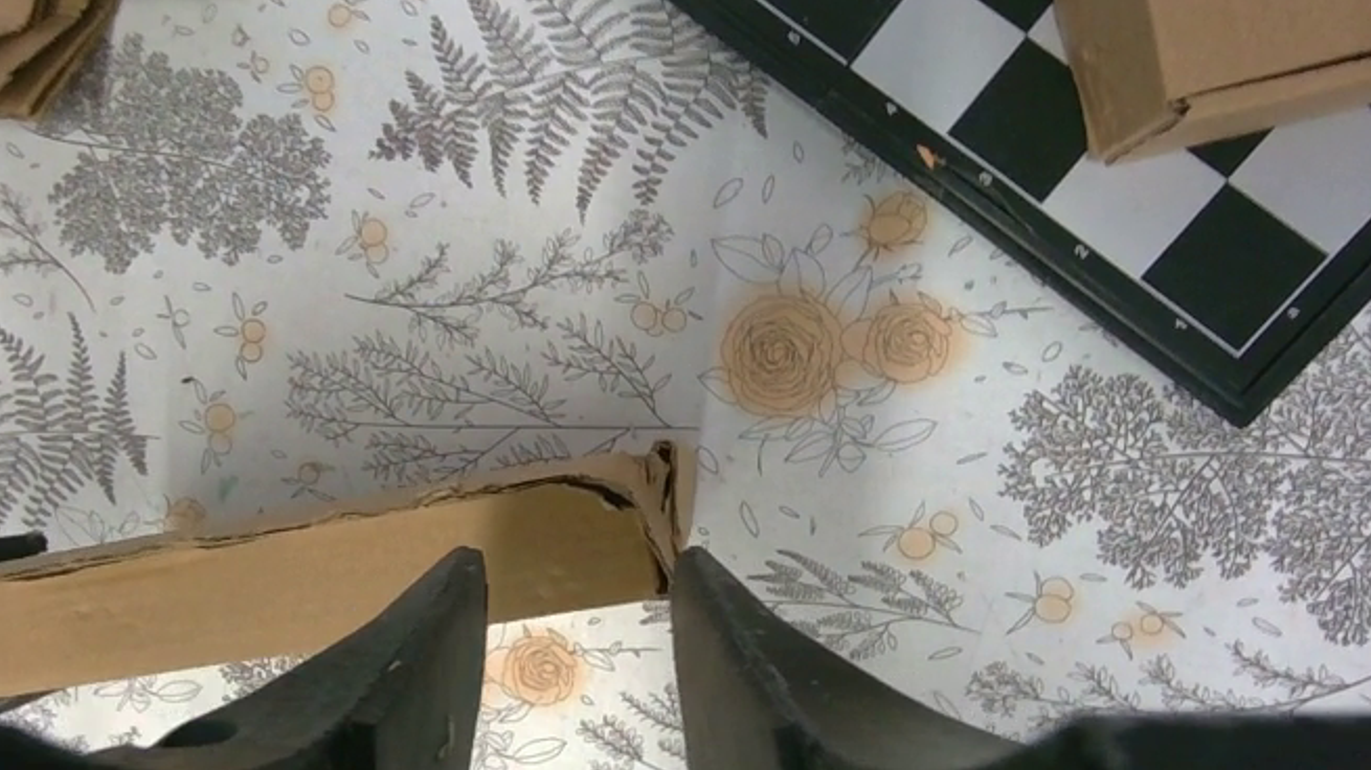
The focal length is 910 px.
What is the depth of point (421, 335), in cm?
33.1
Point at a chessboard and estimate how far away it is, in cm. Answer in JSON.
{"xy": [1223, 245], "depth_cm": 25.9}
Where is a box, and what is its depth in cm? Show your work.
Pixel: (170, 601)
Endpoints: (185, 536), (206, 664)
Size in pixels = sqrt((206 - 185)**2 + (664 - 536)**2) = 130 px
Actual size ~ 2.9 cm
Distance from the camera = focal length * actual size / size in pixels = 910 * 2.9 / 130 = 20.3 cm
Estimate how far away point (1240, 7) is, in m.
0.209
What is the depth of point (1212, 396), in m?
0.262
